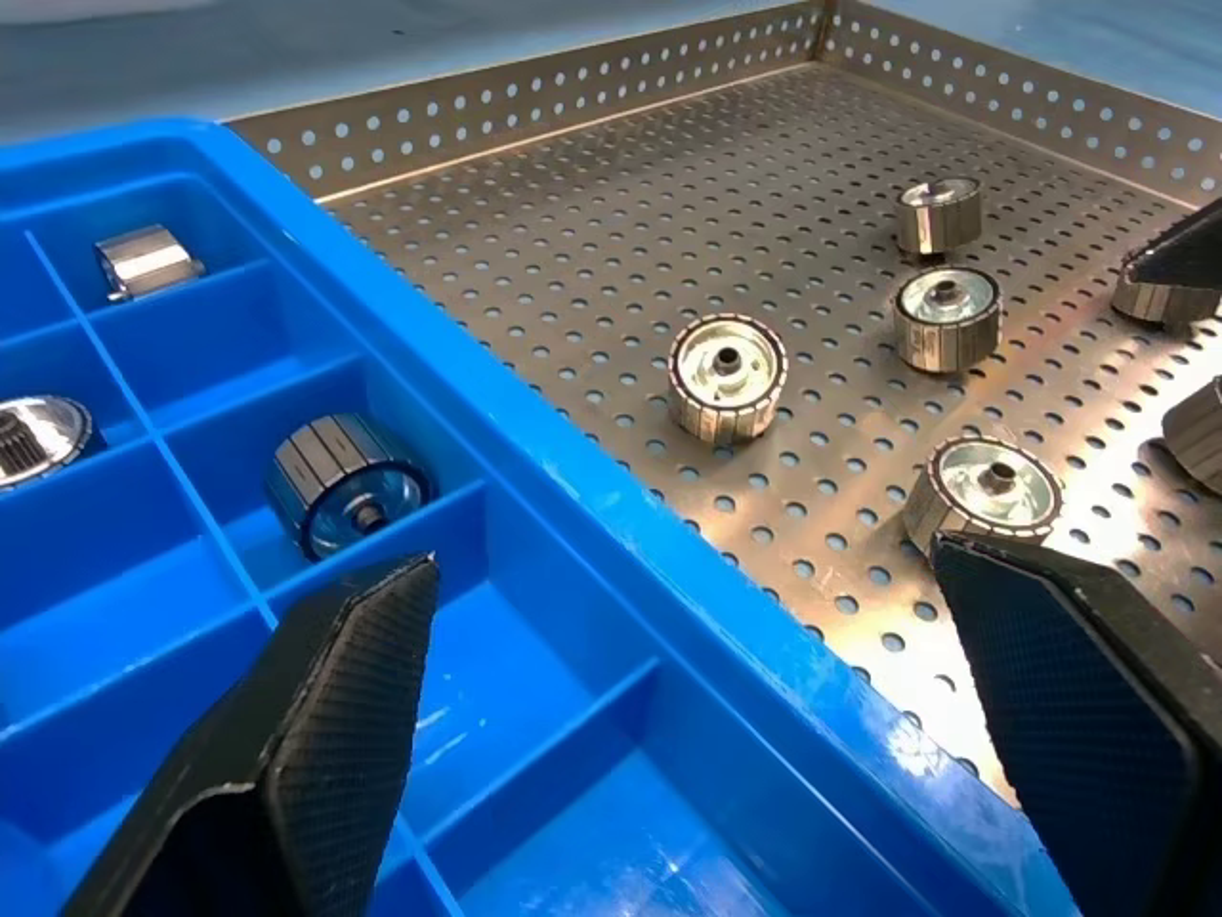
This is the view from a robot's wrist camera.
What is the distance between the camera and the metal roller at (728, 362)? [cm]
Around 25.0 centimetres
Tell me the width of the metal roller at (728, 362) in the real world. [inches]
Around 1.5 inches
